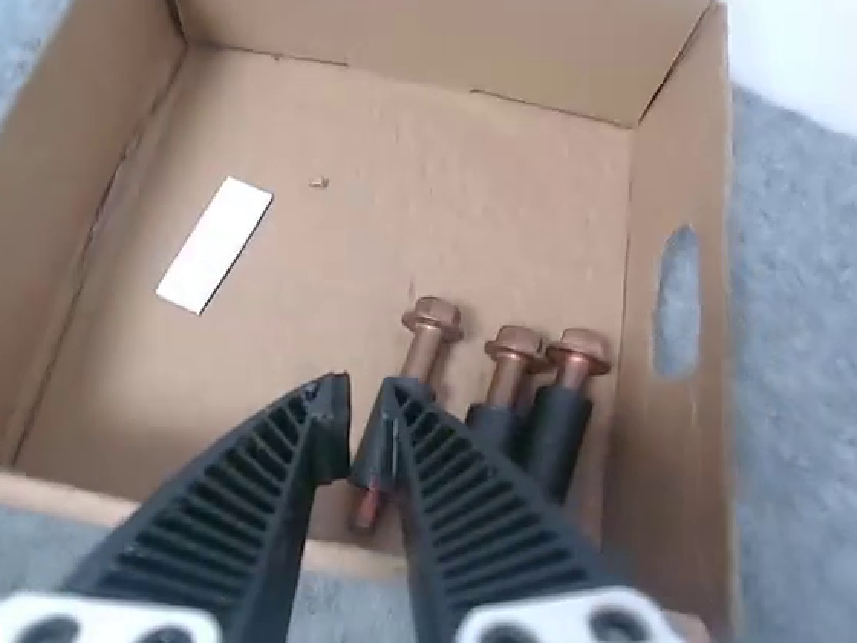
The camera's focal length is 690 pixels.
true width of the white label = 0.019 m.
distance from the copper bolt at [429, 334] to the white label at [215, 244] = 0.081 m.
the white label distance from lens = 0.240 m.
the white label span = 0.051 m.
